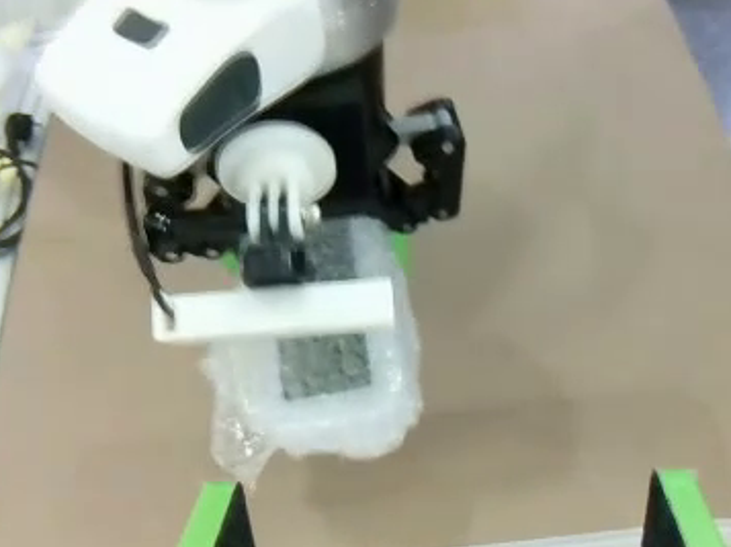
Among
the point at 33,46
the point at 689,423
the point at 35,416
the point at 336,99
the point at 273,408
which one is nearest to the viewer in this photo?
the point at 336,99

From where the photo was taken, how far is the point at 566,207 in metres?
0.534

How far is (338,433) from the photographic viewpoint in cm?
32.4

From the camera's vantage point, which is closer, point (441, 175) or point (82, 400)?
point (441, 175)

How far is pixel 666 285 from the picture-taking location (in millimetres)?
489

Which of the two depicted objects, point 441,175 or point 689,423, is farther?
point 689,423

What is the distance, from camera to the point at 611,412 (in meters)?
0.450

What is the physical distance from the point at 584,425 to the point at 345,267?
20.5 centimetres

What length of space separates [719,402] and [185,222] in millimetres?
361

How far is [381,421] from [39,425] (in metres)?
0.318

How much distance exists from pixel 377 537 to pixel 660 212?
1.004 feet

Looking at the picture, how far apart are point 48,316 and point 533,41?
1.547ft

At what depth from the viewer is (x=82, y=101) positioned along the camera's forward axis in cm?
20.8

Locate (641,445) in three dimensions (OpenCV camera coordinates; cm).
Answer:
(17.1, 10.8, 43.5)

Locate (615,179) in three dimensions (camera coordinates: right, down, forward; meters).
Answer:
(0.188, -0.072, 0.541)

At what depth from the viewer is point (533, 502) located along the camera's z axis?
429mm

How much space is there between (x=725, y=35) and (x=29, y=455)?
6.557 feet

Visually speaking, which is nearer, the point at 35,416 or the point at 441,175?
the point at 441,175

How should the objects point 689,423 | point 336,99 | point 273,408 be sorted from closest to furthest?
1. point 336,99
2. point 273,408
3. point 689,423

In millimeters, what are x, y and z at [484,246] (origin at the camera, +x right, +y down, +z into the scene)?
(84, -19, 529)

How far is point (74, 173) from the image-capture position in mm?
638

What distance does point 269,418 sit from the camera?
0.323 meters

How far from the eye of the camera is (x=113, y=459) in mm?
489
